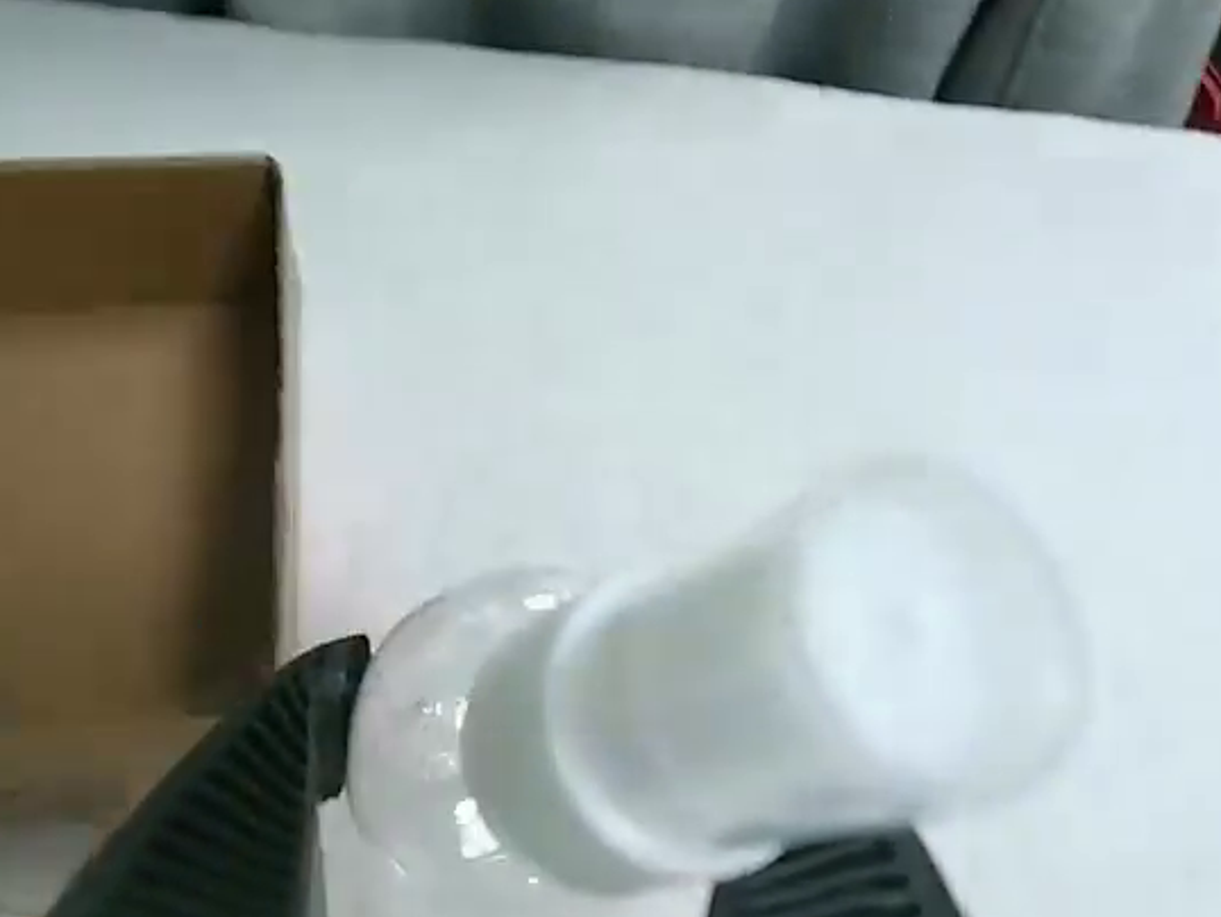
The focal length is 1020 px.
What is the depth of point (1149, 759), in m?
0.25
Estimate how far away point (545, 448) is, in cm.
28.9
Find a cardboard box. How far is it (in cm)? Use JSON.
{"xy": [53, 350], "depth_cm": 29.2}
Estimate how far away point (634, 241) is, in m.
0.33
